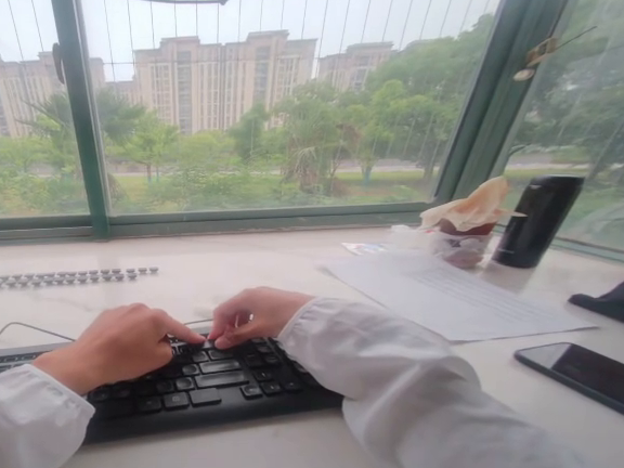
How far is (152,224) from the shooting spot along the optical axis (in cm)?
80.5

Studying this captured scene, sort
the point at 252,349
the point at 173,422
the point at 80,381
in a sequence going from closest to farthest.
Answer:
the point at 80,381 < the point at 173,422 < the point at 252,349

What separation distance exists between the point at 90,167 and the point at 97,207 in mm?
119

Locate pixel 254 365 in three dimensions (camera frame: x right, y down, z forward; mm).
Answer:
(-52, 172, 324)

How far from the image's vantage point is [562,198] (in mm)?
765

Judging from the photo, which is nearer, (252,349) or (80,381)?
(80,381)

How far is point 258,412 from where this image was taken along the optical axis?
0.272 meters

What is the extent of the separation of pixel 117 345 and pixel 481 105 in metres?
1.080

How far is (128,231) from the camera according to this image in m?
0.774

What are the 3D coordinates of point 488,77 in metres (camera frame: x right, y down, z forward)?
(0.345, -0.443, 1.011)

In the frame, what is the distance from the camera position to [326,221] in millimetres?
1049

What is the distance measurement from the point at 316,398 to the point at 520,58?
103.7cm

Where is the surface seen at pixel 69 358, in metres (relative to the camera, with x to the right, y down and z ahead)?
(-0.176, 0.125, 0.201)

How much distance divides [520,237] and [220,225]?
58.6 centimetres

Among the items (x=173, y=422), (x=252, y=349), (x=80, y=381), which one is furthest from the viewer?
(x=252, y=349)

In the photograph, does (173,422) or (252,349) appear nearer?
(173,422)

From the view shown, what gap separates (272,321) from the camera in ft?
1.071

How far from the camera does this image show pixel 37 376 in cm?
17.7

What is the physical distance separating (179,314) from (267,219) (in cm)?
56.8

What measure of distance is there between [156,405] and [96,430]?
0.054 meters

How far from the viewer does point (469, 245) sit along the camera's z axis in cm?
76.0

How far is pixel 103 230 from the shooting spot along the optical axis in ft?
2.383

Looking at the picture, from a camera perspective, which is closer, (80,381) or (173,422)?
(80,381)
